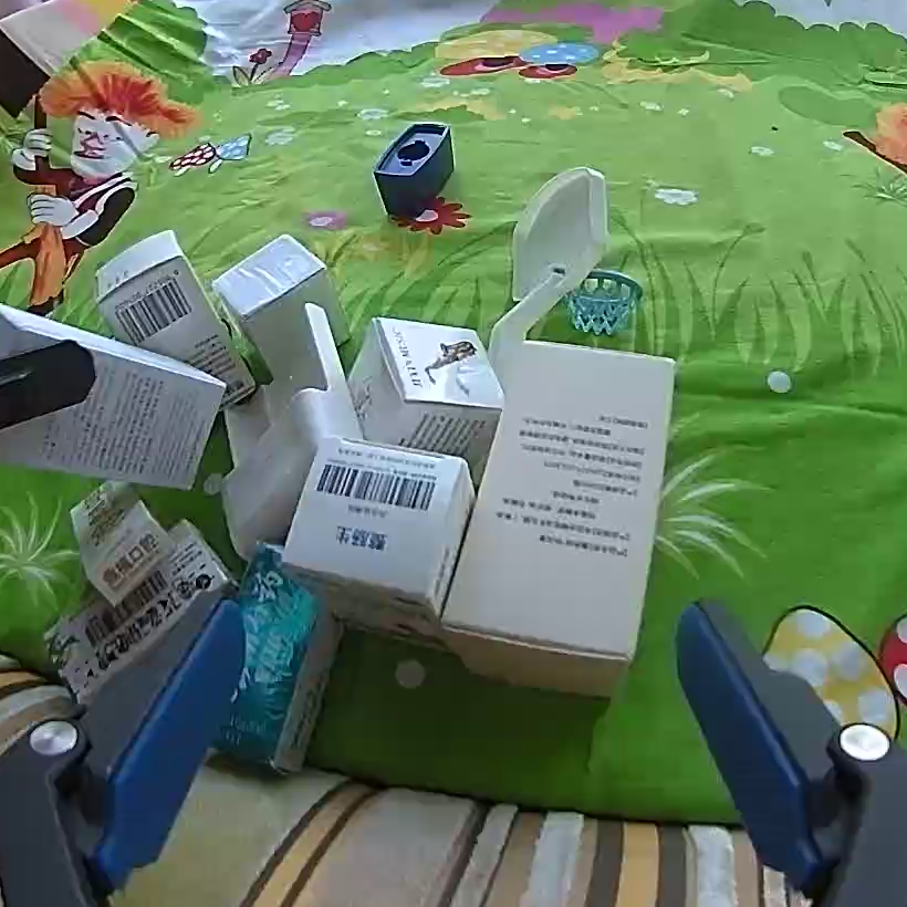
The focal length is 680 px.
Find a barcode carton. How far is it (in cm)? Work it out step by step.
Pixel: (381, 515)
Endpoints: (297, 511), (457, 555)
Apparent span = sqrt((457 - 297)^2 + (555 - 511)^2) = 166 px
Actual span: about 4.3 cm
Distance from the camera = focal length * actual span / apparent span = 680 * 4.3 / 166 = 17.6 cm
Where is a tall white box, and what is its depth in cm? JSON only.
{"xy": [424, 386], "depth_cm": 21.4}
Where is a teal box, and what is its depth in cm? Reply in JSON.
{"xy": [288, 631], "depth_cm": 19.9}
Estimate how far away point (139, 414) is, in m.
0.203
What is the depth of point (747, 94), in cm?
38.4
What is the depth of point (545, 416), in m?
0.201
